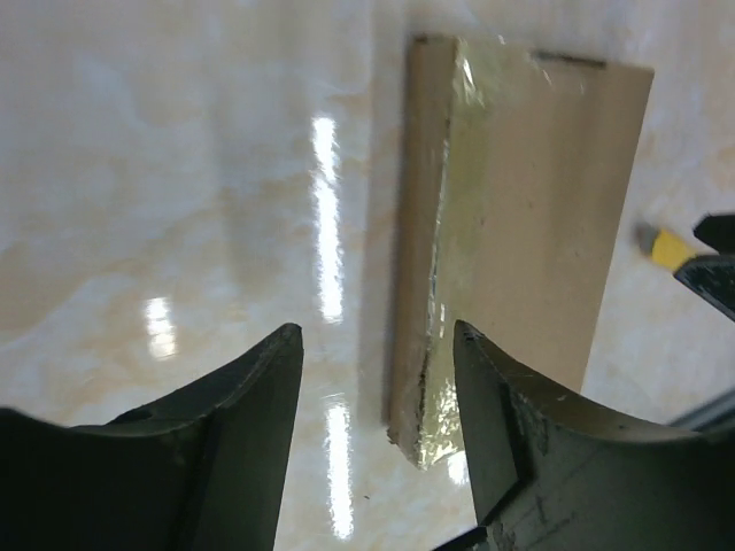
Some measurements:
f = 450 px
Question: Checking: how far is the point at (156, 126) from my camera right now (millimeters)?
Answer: Around 160 millimeters.

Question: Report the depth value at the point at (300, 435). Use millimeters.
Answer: It's roughly 234 millimeters from the lens.

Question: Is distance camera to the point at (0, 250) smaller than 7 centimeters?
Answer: no

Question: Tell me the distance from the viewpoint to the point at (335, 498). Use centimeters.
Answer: 26.1 centimeters from the camera.

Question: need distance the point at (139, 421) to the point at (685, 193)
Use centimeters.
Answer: Straight line: 39.1 centimeters.

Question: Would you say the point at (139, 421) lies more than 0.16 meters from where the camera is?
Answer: no

